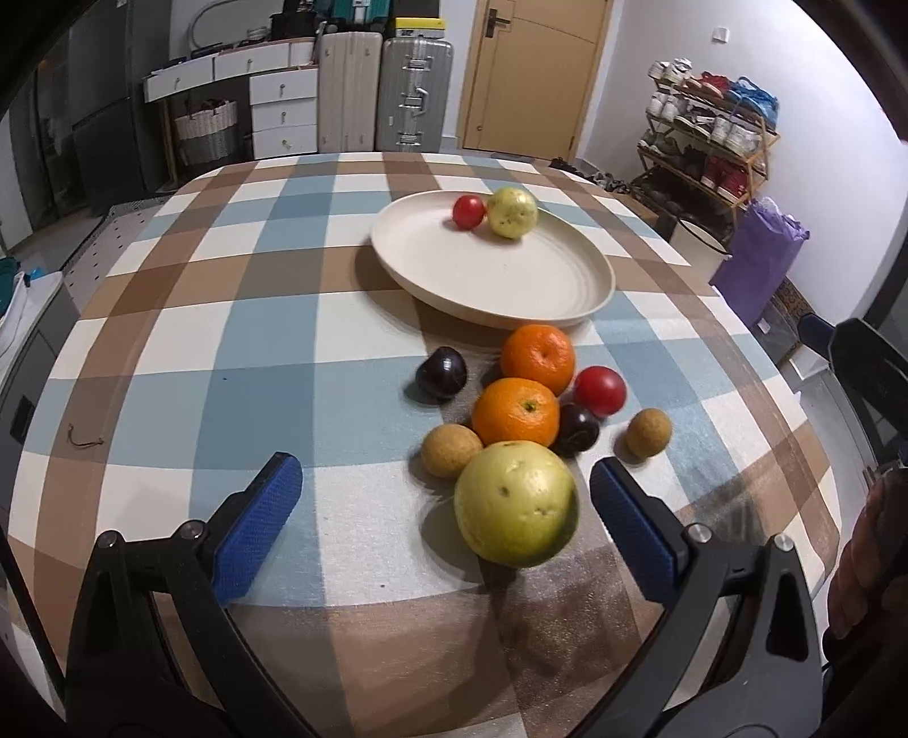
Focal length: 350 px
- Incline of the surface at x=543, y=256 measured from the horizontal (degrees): 2
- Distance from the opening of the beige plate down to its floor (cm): 2.5
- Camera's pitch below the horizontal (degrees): 49
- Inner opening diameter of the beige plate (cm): 18.1
